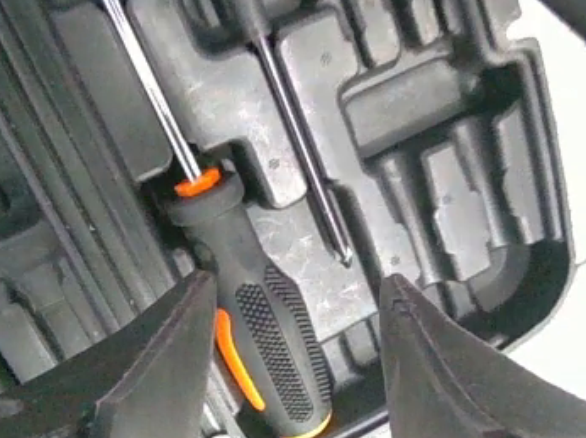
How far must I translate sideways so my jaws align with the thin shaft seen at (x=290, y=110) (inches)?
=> 0.1 inches to the left
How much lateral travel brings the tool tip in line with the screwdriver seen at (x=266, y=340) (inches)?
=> 0.4 inches to the left
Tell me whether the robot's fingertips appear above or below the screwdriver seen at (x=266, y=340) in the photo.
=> Above
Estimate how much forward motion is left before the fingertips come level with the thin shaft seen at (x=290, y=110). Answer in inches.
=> Approximately 2.9 inches
